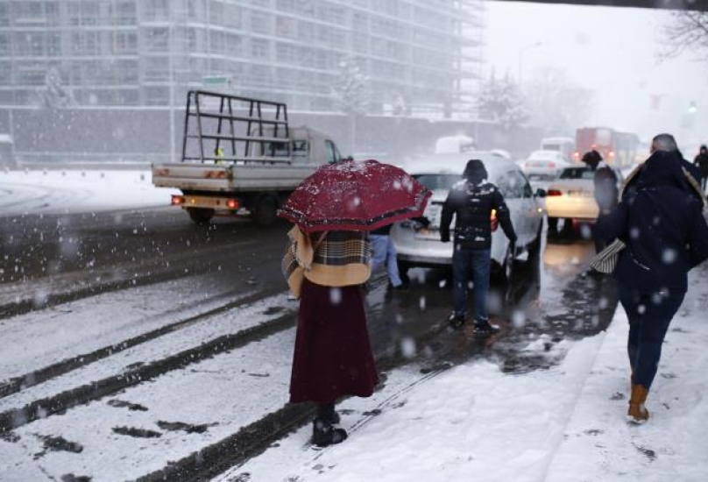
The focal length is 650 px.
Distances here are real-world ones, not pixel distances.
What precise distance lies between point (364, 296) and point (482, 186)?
2.51 metres

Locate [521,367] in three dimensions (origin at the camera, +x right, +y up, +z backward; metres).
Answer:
(1.49, -1.13, -5.79)

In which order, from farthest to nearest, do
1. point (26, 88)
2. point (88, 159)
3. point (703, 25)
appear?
1. point (26, 88)
2. point (88, 159)
3. point (703, 25)

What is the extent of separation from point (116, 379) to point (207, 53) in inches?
2711

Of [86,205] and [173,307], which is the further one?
[86,205]

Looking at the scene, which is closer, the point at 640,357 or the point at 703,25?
the point at 640,357

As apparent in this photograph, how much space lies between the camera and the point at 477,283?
23.1ft

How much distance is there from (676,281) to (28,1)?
259 ft

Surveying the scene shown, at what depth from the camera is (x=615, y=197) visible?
938 centimetres

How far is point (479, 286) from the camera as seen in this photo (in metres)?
7.05

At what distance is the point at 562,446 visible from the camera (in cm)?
404

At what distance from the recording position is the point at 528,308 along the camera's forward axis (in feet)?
26.5

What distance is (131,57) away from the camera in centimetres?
6925

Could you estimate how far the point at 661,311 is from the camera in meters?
4.35

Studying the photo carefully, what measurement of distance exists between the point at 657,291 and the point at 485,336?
2.66 metres

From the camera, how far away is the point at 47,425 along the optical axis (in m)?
4.54

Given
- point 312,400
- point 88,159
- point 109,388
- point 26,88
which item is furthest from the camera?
point 26,88

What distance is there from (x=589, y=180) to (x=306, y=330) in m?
11.9

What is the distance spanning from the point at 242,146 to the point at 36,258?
4025 centimetres

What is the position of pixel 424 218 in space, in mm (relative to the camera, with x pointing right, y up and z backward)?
(761, 241, -7020)

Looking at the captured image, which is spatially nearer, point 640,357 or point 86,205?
point 640,357

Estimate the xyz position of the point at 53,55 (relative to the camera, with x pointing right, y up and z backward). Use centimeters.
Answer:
(-3242, 2002, -7025)

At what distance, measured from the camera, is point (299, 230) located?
4.19 meters
